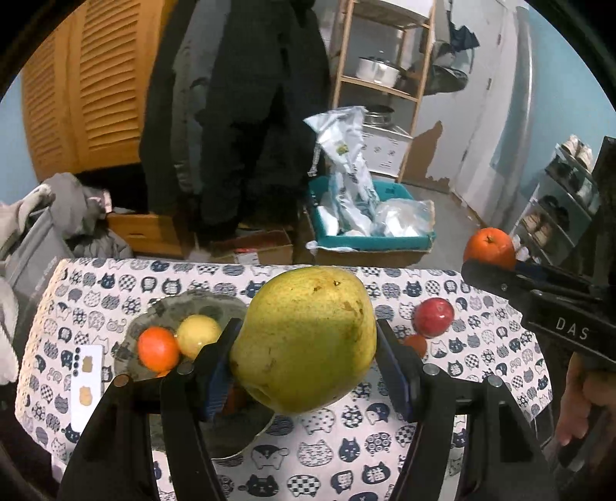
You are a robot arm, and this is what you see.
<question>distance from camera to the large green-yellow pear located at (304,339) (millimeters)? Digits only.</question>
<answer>79</answer>
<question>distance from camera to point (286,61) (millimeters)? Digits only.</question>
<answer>405</answer>
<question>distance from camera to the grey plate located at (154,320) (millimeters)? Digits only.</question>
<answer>325</answer>
